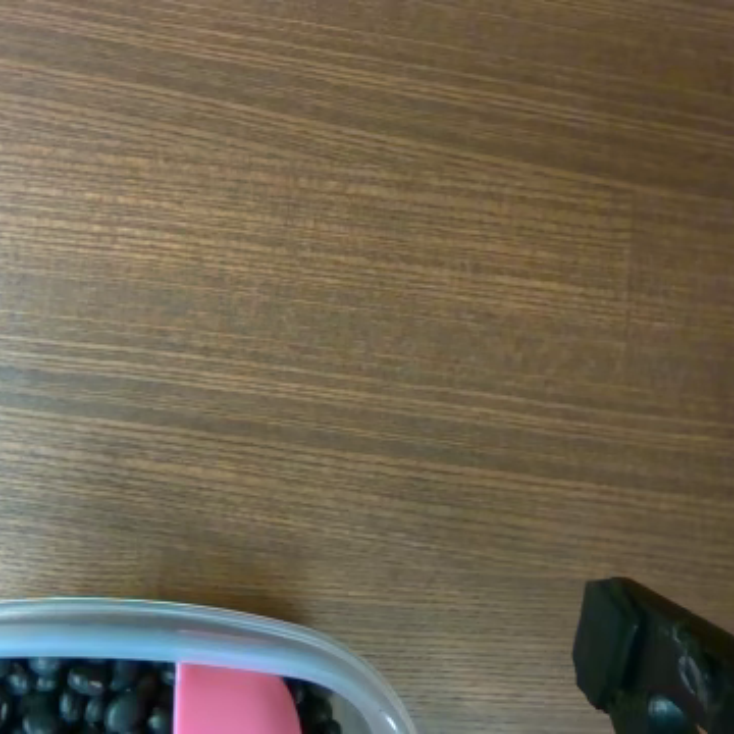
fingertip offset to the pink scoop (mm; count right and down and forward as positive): -12, 80, 48
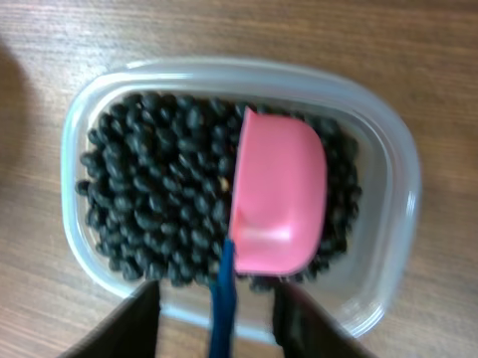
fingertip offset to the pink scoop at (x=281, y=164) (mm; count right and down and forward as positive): 23, -23, 48
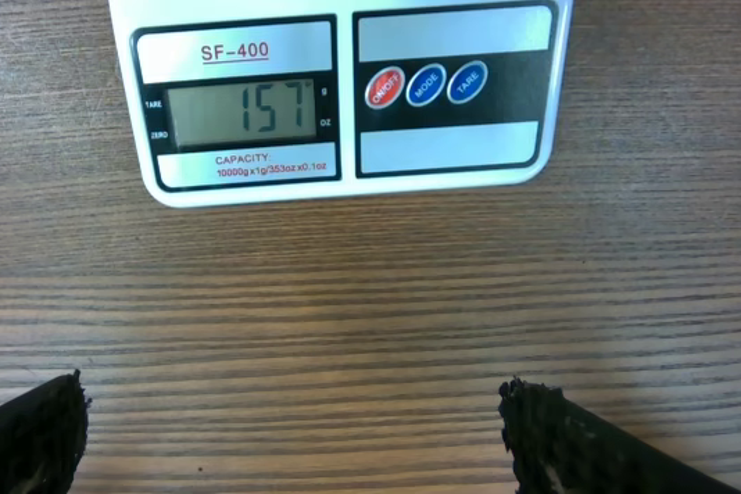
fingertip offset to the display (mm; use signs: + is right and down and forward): -20, -44, 91
